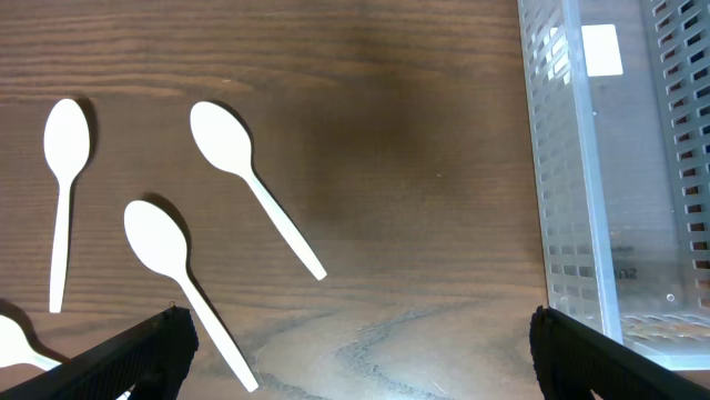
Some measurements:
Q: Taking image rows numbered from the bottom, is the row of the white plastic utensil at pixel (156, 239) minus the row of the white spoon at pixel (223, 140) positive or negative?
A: negative
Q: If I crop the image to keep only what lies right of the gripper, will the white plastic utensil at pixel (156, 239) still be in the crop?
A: no
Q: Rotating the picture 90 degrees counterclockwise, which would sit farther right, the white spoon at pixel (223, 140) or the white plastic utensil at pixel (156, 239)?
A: the white plastic utensil
